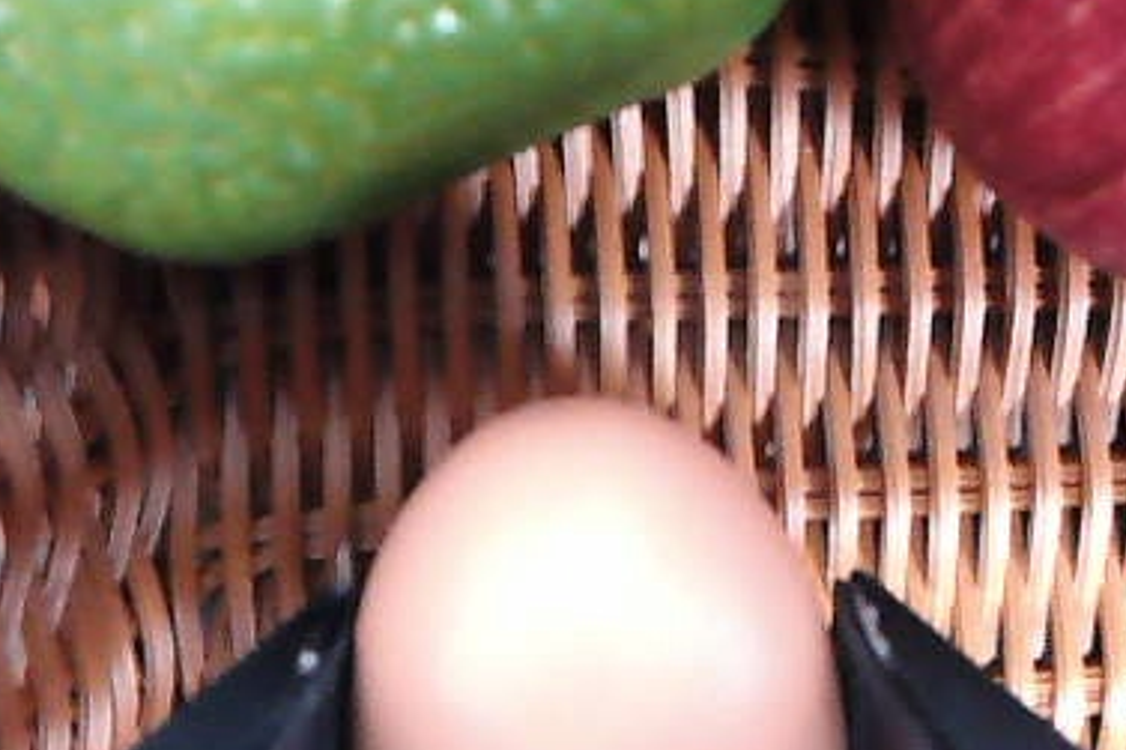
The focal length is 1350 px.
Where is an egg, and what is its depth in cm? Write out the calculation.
Position in the image: (604, 730)
Endpoints: (356, 705), (837, 705)
Size in pixels = 837 − 356 = 481 px
Real size ≈ 3.8 cm
Depth = focal length × real size / size in pixels = 1350 × 3.8 / 481 = 10.7 cm
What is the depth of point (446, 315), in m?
0.138
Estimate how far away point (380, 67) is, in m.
0.088
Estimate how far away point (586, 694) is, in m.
0.100
